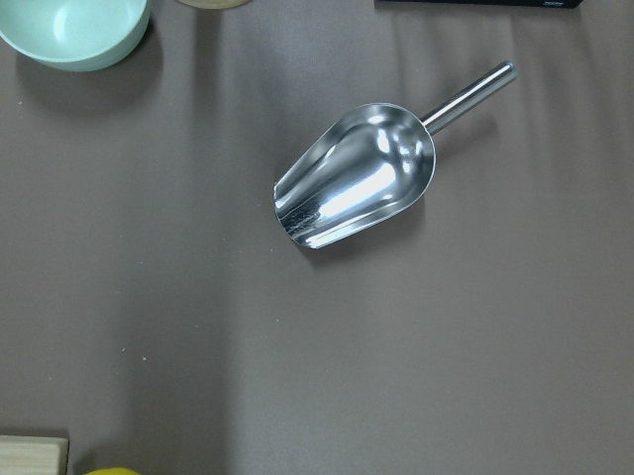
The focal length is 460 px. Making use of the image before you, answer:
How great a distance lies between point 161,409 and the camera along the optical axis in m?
0.385

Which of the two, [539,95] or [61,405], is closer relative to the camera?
[61,405]

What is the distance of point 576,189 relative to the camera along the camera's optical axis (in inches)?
16.90

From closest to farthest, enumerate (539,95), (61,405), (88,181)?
(61,405) < (88,181) < (539,95)

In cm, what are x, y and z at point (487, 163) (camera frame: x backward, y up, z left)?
(-43.0, 6.8, -15.9)

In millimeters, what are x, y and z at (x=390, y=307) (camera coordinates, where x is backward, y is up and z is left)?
(-406, -63, -64)

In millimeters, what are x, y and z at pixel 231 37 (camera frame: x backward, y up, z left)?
(-439, 191, 83)

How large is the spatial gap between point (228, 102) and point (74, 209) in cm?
16.8

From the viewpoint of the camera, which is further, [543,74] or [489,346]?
[543,74]

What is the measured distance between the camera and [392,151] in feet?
1.310

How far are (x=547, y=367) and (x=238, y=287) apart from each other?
0.281 meters

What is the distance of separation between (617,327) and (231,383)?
0.347 m

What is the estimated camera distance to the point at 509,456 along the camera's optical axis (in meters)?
0.390

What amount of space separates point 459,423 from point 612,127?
0.316 metres

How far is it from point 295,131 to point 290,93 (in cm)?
3.7

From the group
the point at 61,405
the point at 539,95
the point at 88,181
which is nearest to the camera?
the point at 61,405

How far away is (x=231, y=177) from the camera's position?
418mm

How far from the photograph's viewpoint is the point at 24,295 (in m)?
0.395

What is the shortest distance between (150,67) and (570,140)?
0.404m

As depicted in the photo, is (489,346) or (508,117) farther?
(508,117)

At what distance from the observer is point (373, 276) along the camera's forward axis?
0.410 meters

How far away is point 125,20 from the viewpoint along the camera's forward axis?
1.404 feet

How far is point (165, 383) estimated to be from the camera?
38.8 centimetres
